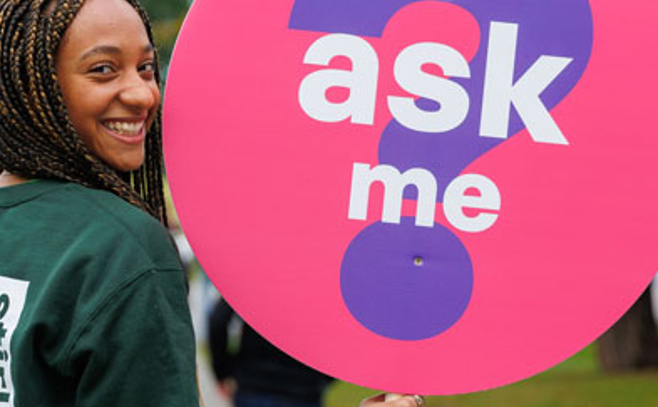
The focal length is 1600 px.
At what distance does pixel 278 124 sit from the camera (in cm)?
282

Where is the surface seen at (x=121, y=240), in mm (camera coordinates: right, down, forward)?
(-296, 52, 2271)

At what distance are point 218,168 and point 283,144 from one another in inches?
4.9

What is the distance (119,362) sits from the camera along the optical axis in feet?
7.30

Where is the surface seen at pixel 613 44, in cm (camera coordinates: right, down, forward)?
(51, -29, 292)

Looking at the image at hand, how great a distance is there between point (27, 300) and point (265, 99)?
697mm

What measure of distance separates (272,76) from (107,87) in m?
0.42

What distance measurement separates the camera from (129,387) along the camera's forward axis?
7.34 ft

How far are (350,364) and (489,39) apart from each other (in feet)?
2.05

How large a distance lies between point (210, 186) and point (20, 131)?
0.42 meters

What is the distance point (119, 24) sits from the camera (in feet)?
8.23

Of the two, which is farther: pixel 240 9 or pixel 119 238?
pixel 240 9

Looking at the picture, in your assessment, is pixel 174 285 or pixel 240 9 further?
pixel 240 9

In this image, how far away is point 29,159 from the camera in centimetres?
245

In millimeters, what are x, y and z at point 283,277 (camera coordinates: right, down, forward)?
(-79, 129, 2813)

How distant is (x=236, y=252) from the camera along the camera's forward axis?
9.22 feet

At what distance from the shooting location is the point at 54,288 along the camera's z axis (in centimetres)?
225

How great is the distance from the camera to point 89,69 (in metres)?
2.49

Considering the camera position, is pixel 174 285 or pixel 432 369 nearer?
pixel 174 285

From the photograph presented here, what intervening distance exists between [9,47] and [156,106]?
27 centimetres

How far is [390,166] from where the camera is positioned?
111 inches
